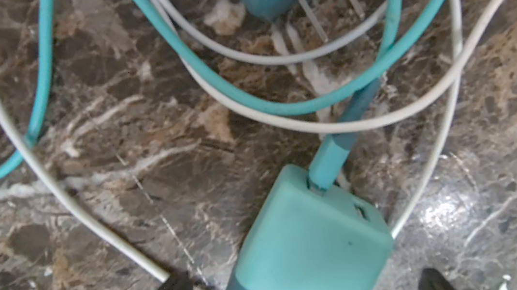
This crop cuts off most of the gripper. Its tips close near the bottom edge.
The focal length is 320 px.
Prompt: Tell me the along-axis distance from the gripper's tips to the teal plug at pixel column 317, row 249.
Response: 0.6cm

